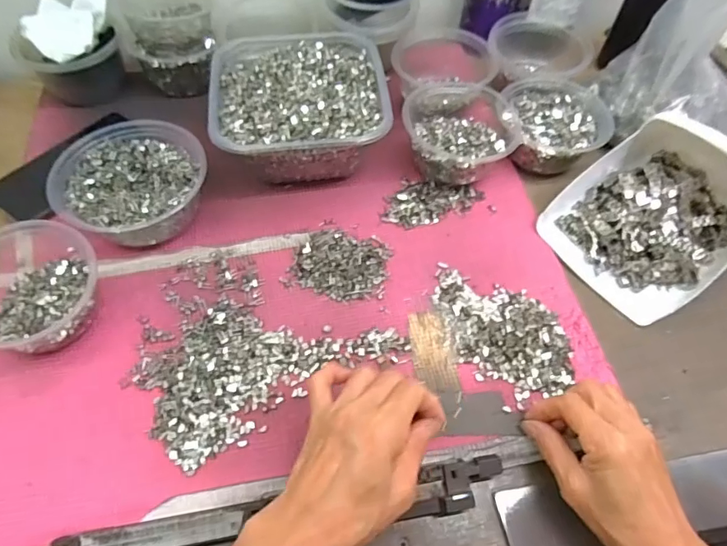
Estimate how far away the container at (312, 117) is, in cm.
52.1
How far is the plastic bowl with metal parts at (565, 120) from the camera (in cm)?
54.1
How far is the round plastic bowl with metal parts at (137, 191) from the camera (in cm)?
47.1
